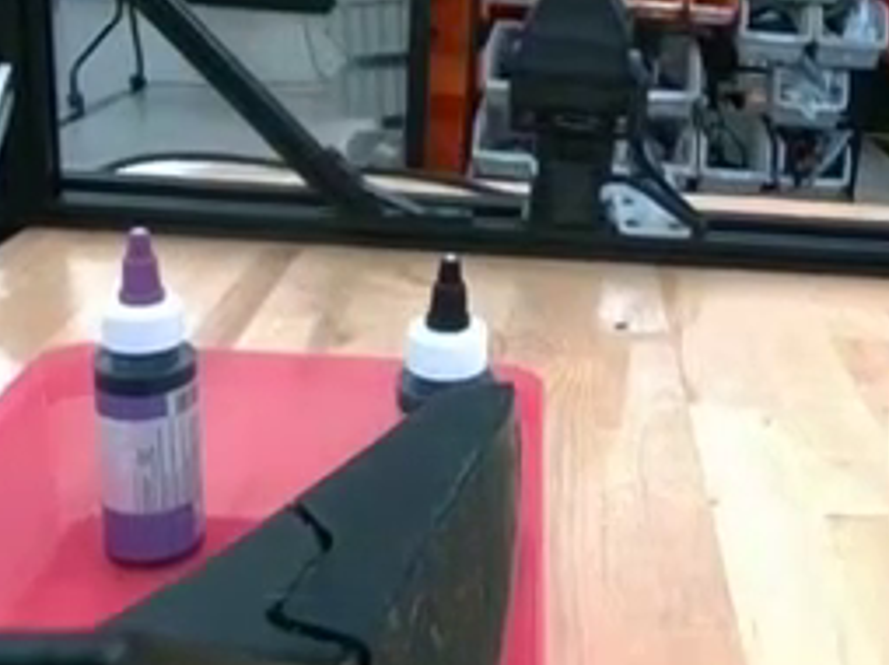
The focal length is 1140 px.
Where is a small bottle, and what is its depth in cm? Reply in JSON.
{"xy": [145, 362], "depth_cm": 38.2}
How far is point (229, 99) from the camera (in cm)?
71.3
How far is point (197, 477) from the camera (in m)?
0.415
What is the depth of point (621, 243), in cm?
77.7
